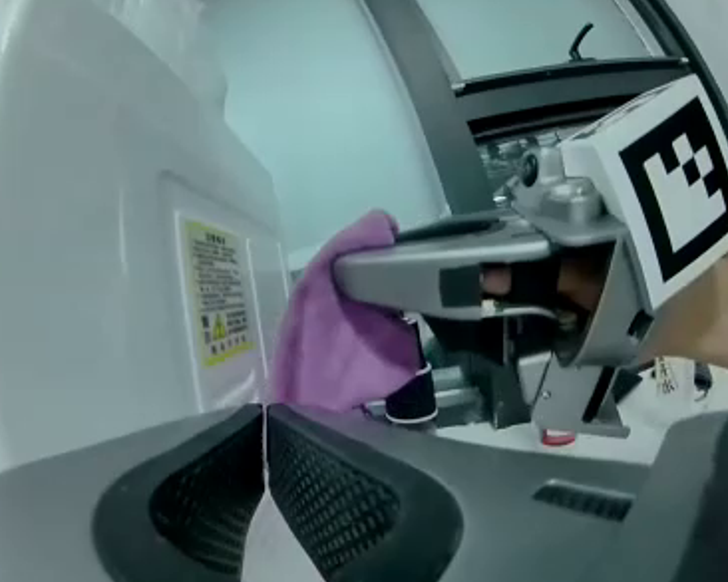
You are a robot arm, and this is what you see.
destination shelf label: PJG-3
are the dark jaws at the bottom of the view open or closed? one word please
closed
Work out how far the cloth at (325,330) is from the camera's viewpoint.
16.4 cm
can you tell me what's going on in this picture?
a grey gripper device is holding a purple cloth next to a white surface with a warning sticker, seen from above another gripper's dark jaws.
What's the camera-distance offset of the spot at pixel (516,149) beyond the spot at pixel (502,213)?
52.3 cm
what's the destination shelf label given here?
it's PJG-3
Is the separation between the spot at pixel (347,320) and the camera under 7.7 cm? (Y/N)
N
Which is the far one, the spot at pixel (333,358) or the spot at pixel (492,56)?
The spot at pixel (492,56)
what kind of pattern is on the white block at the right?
it has a black and white square marker pattern, like a blocky printed code.
